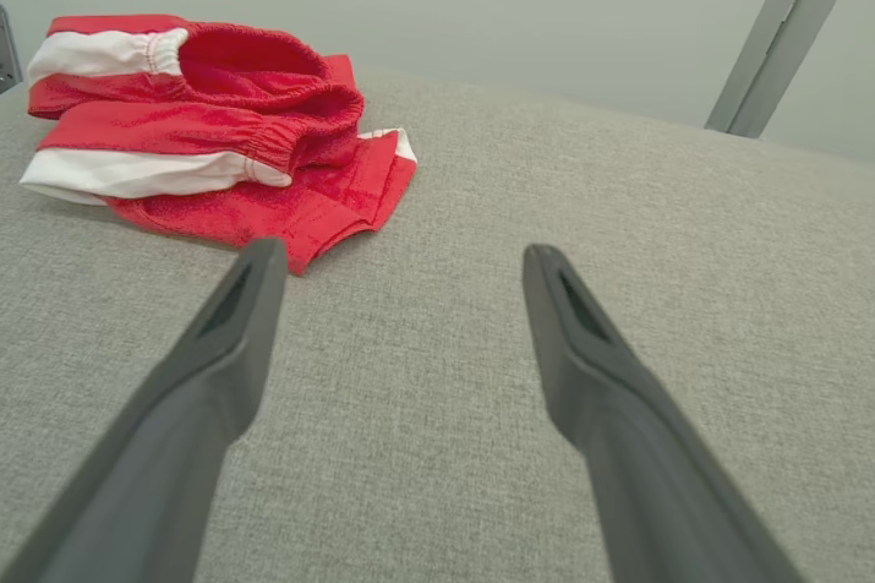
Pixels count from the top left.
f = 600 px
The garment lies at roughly 24.7 centimetres from the camera.
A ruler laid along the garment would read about 19.9 centimetres.
